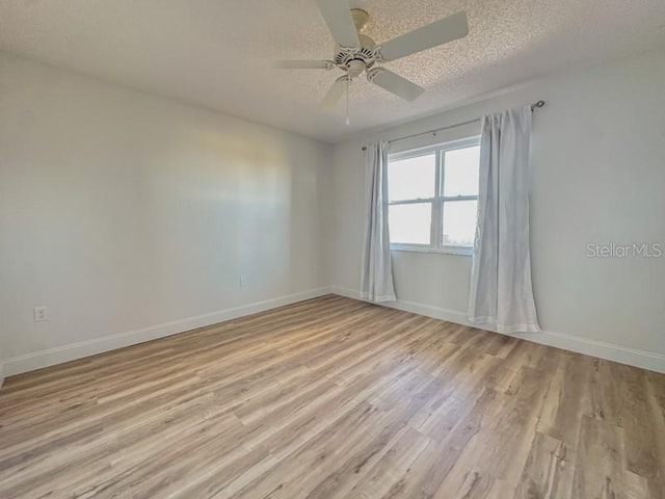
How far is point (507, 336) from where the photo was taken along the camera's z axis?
295 cm

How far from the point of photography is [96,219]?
2.54 metres

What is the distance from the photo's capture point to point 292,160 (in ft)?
13.5

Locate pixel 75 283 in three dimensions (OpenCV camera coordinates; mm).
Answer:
(-2225, 292, 2467)

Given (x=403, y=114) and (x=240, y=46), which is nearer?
(x=240, y=46)

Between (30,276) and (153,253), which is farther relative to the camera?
(153,253)

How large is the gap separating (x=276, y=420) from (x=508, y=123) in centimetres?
323

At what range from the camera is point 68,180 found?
7.85ft

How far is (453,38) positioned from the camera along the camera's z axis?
4.95 ft

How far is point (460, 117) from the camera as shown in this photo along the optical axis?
319 cm

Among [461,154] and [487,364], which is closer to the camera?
[487,364]

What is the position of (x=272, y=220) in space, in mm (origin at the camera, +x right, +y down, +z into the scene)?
(-824, -394, 3932)

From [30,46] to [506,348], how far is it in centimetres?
452

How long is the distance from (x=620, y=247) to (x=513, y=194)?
0.91m

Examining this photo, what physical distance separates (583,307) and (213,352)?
11.0 ft

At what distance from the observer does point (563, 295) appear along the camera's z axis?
2641 millimetres

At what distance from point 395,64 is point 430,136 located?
1.30m

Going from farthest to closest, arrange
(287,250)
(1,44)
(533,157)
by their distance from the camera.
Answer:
1. (287,250)
2. (533,157)
3. (1,44)

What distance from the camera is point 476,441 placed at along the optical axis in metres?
1.54

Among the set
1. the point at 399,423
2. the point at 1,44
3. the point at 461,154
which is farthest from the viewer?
the point at 461,154

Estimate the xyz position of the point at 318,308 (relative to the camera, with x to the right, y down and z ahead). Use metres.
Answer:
(-0.19, 0.81, 3.95)

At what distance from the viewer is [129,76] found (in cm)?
247

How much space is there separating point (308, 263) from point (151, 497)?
336 cm
